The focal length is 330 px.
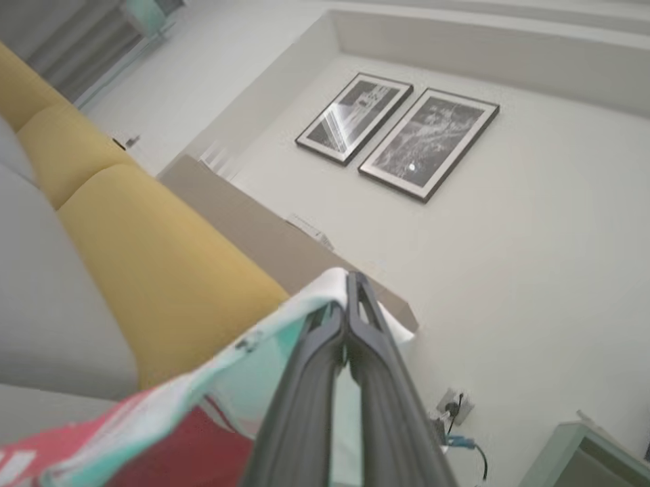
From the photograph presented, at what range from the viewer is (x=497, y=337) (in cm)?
106.7

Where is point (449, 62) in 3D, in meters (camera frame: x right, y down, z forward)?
(0.670, -0.981, 1.767)

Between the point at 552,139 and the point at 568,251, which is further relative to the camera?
the point at 552,139

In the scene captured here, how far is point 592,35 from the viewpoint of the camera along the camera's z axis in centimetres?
123.6

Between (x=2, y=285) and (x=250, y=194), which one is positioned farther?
(x=250, y=194)

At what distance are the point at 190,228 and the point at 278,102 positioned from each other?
54.39 inches

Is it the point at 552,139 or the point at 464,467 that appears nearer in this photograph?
the point at 464,467

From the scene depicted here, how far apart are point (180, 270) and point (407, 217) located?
0.94 metres

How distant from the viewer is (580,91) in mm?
1383

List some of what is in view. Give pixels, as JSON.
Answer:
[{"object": "garment", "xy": [133, 427]}]

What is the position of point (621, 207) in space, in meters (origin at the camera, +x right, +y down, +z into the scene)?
(1.079, -0.135, 1.121)

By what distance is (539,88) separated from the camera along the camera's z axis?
1511 millimetres

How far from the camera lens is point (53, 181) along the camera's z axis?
4.885 ft

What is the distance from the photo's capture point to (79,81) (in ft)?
9.78

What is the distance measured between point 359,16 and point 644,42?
141.9cm

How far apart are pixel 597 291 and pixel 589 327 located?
128mm

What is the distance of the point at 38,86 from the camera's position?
2.13 meters

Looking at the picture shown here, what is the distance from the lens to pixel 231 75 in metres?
2.10
